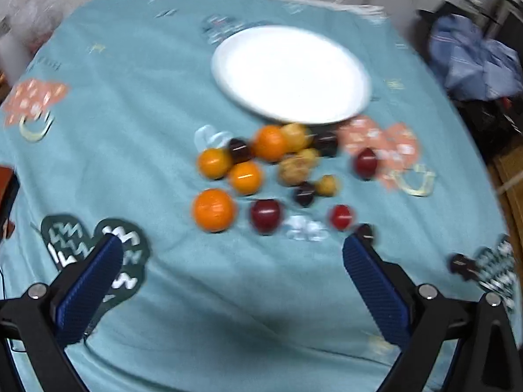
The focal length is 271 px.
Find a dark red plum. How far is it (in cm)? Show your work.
Location: (265, 214)
Edge pixels: (250, 217), (282, 217)
Apparent span = 282 − 250 = 32 px
Actual span ≈ 3.4 cm
Depth = focal length × actual span / apparent span = 271 × 3.4 / 32 = 28.8 cm
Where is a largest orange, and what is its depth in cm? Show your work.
Location: (213, 210)
Edge pixels: (198, 195), (229, 226)
Apparent span = √((229 − 198)² + (226 − 195)²) = 44 px
Actual span ≈ 4.6 cm
Depth = focal length × actual span / apparent span = 271 × 4.6 / 44 = 28.3 cm
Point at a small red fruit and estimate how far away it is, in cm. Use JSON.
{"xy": [341, 216], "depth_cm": 28.2}
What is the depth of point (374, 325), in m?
0.224
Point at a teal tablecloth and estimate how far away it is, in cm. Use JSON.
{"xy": [125, 141], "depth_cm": 34.9}
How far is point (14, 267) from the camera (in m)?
0.233
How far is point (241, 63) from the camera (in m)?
0.446
